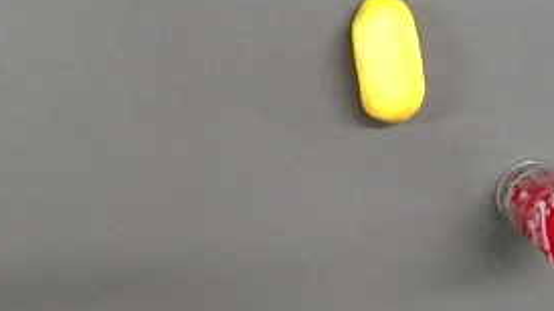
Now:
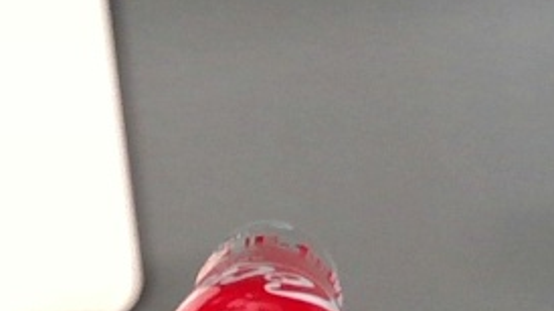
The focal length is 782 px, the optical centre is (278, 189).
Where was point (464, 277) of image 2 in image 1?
[132, 155]
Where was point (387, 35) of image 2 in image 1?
out of view
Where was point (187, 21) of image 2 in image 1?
out of view
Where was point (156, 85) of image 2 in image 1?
out of view
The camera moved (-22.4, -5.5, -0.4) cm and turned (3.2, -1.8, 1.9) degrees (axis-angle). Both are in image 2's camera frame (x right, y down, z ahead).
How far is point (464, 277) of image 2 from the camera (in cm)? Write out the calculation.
In image 1: (132, 155)
Lens distortion: small
Without the rotation = (132, 155) rotated by (-3.2, 1.8, -1.9) degrees = (157, 203)
Shift in x = 157 - 464 = -307 px
Pixels from centre = 157 - 278 = -121 px
Depth = (focal length * move right - pixels from centre * move ahead) / shift = (782 * (-22.4) - (-121) * (-0.4)) / (-307) = (-17516.8 - 48.4) / (-307) = -17565.2 / (-307) = 57.2 cm
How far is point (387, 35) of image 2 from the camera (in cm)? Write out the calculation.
In image 1: out of view, so can't triangulate
Depth by eye ≈ 54.3 cm
